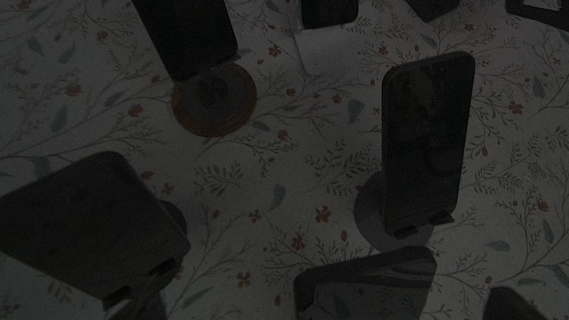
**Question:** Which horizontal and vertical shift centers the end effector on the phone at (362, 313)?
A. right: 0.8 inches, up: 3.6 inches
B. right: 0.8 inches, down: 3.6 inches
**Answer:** B.

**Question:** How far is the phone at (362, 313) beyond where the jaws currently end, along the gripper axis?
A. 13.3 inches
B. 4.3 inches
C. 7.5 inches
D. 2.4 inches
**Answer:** D.

